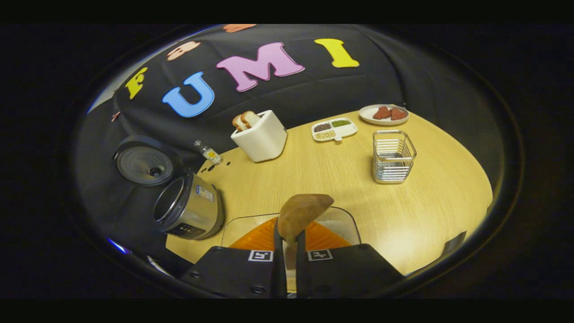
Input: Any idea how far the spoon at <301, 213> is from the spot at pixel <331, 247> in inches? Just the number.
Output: 1.6
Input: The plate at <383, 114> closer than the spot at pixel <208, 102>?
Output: Yes.
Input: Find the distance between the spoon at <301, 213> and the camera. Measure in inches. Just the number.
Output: 4.1
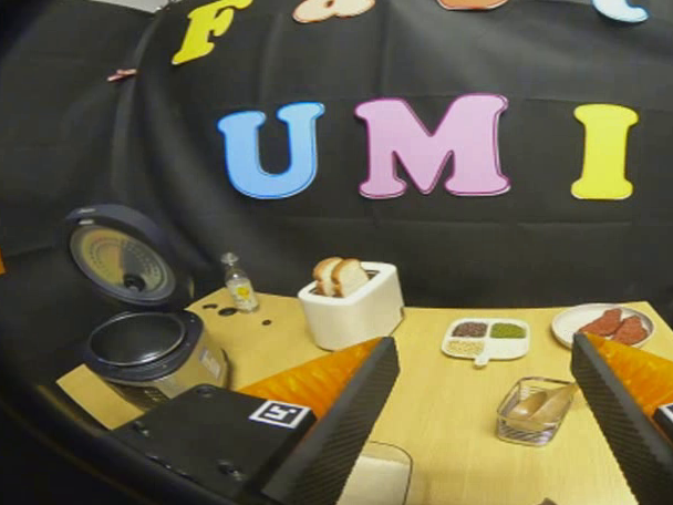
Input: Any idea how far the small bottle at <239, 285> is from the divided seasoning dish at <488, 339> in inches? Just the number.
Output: 23.7
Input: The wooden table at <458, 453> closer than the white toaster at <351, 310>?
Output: Yes.
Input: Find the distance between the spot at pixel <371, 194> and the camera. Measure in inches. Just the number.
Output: 29.6
